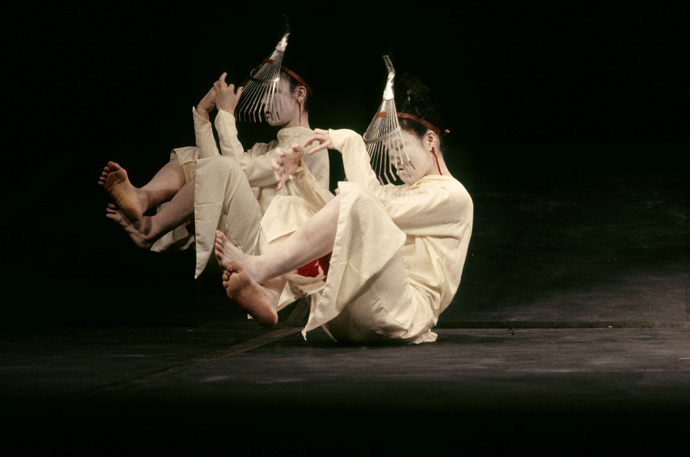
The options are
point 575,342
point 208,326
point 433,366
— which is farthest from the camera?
point 208,326

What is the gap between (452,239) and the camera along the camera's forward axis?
509 cm

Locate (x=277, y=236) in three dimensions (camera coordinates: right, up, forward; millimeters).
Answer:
(-168, -21, 5012)

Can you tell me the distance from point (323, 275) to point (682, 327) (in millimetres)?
1085

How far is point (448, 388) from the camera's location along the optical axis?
358cm

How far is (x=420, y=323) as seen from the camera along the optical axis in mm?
4977

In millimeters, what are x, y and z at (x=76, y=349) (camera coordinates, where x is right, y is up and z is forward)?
(-632, -286, 4766)

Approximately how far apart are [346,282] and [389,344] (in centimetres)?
40

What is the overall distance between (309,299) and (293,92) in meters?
1.24

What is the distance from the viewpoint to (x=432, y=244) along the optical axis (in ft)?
16.7

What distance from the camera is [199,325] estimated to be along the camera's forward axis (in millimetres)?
5879

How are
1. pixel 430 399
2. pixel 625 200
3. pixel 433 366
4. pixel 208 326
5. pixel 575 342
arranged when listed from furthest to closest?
pixel 625 200
pixel 208 326
pixel 575 342
pixel 433 366
pixel 430 399

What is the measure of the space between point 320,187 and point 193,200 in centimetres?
134

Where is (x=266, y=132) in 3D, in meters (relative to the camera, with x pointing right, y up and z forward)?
(-0.34, 0.42, 8.80)

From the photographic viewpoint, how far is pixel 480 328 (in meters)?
5.74

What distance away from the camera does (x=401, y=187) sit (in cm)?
538

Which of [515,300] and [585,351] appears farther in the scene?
[515,300]

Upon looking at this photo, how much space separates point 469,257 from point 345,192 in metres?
2.46

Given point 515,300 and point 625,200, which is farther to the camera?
point 625,200

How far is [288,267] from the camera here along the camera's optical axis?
4.64 meters

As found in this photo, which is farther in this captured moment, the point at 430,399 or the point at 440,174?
the point at 440,174

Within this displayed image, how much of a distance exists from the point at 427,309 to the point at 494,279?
5.21 feet

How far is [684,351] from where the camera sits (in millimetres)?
4516
